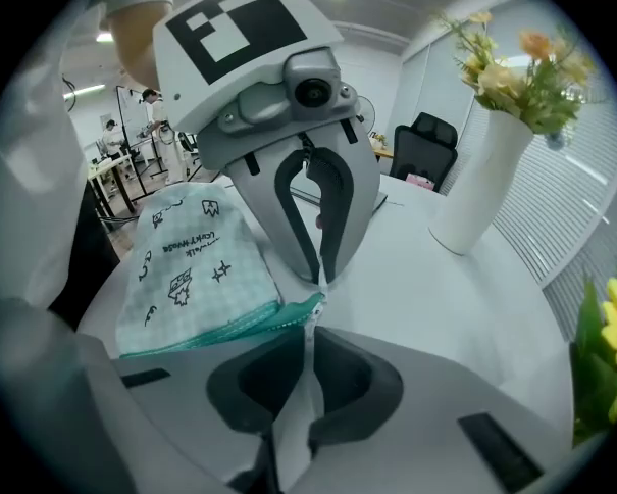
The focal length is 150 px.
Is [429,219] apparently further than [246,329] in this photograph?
Yes

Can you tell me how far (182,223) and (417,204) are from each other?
0.450 metres

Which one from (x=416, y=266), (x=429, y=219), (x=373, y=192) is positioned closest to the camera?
(x=373, y=192)

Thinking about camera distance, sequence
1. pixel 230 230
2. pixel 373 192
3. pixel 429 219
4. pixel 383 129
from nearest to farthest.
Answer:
pixel 373 192
pixel 230 230
pixel 429 219
pixel 383 129

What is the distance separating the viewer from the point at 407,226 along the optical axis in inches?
9.68

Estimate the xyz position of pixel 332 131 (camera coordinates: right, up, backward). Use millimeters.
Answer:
(18, 87, -99)

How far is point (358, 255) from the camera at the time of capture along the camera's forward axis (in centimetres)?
17.8

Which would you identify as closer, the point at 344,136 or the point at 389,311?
the point at 344,136

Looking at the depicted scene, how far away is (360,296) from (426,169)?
1.269 metres

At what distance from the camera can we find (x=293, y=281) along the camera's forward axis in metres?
0.142

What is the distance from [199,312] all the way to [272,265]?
0.080 m

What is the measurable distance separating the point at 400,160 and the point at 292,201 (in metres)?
1.224

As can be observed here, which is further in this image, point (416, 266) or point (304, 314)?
point (416, 266)

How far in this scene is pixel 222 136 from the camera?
92 mm

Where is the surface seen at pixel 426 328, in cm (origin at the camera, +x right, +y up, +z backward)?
(11.4, -7.8, -11.5)

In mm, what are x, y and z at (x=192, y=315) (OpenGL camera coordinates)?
(-80, -47, -85)

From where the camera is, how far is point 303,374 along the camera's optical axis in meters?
0.088

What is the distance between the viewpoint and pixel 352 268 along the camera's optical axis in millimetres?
162

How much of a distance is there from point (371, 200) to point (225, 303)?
0.431 ft

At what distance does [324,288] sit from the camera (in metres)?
0.120

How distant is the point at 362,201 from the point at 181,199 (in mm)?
158

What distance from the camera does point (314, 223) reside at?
0.693ft

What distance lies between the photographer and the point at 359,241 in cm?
11.7
